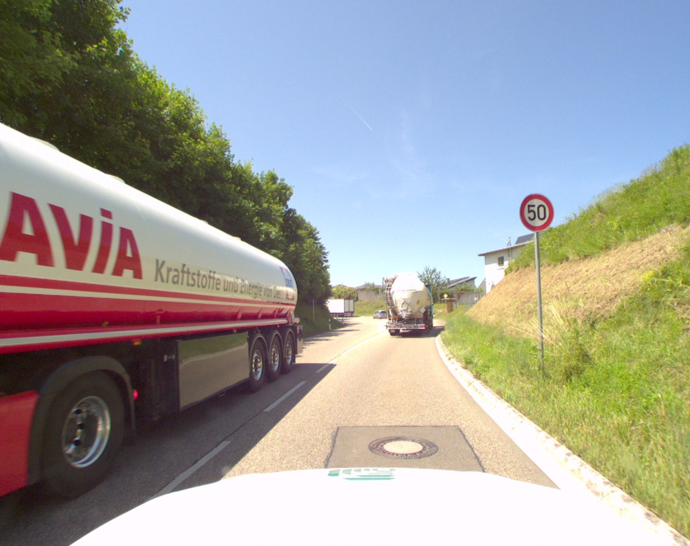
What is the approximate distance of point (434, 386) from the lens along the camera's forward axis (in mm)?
8248

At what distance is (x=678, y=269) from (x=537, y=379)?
301 centimetres

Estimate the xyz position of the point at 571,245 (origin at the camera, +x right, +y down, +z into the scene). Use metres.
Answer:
(9.50, -1.12, 17.45)

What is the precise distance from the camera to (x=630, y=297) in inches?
273

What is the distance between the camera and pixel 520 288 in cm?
2066

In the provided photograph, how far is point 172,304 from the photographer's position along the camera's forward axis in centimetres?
549

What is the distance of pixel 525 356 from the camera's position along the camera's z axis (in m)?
7.36

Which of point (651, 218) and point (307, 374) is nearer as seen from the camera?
point (307, 374)

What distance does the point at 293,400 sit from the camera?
7.18 m

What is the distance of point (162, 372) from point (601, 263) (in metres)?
12.3

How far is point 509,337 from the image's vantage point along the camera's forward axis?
37.1 feet

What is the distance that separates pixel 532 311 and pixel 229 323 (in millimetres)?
10620

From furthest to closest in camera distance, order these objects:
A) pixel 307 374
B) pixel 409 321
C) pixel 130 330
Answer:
pixel 409 321
pixel 307 374
pixel 130 330

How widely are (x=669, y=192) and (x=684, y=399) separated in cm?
1010

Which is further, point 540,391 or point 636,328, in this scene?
point 636,328

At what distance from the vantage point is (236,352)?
23.3 ft

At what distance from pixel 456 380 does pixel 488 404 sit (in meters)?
2.60

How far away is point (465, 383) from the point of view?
8.19 meters

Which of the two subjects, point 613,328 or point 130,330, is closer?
point 130,330

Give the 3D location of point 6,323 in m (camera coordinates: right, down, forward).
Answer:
(-2.44, 0.37, 3.08)

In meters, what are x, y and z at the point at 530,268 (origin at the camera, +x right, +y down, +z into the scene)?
(10.43, -0.19, 23.27)

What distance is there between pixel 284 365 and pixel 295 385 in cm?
157

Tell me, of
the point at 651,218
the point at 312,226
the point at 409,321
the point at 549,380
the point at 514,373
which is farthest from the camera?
the point at 312,226
